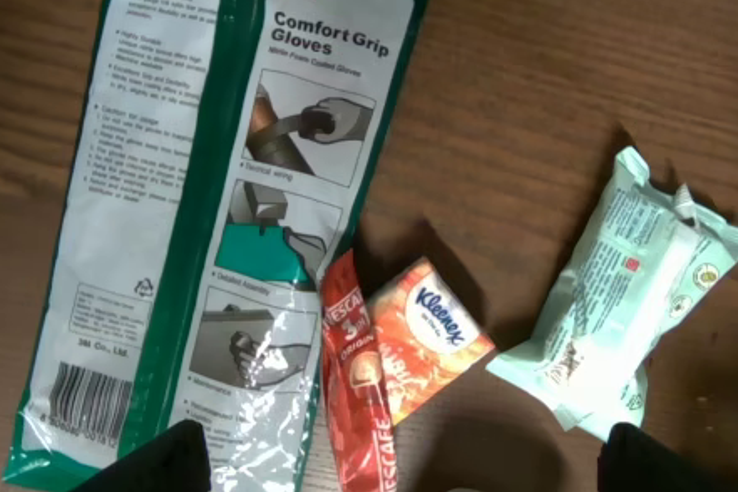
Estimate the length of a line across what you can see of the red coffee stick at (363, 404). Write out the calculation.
Physical span ~ 2.6 cm
Edges: (328, 409), (387, 402)
Span in pixels = sqrt((387 - 328)**2 + (409 - 402)**2) = 59 px
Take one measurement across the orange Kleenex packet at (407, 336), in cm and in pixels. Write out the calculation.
Physical span ~ 5.2 cm
Edges: (376, 295), (444, 385)
Span in pixels = sqrt((444 - 376)**2 + (385 - 295)**2) = 113 px
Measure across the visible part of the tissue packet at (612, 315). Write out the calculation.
Physical span ~ 12.2 cm
Edges: (554, 410), (688, 193)
Span in pixels = sqrt((688 - 554)**2 + (410 - 193)**2) = 255 px
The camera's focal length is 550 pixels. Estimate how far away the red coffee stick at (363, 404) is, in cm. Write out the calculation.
Distance = focal length * physical span / span in pixels = 550 * 2.6 / 59 = 24.2 cm
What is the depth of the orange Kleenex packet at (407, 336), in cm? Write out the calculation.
Distance = focal length * physical span / span in pixels = 550 * 5.2 / 113 = 25.3 cm
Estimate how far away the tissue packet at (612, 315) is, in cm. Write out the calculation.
Distance = focal length * physical span / span in pixels = 550 * 12.2 / 255 = 26.3 cm
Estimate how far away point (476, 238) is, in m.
0.271
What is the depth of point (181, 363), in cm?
23.9
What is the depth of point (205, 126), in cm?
23.5
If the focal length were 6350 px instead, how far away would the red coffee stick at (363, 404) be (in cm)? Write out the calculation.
Distance = focal length * physical span / span in pixels = 6350 * 2.6 / 59 = 279.8 cm
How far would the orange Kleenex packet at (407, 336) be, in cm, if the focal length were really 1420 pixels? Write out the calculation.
Distance = focal length * physical span / span in pixels = 1420 * 5.2 / 113 = 65.3 cm
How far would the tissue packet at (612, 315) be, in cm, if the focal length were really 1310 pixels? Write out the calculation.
Distance = focal length * physical span / span in pixels = 1310 * 12.2 / 255 = 62.7 cm
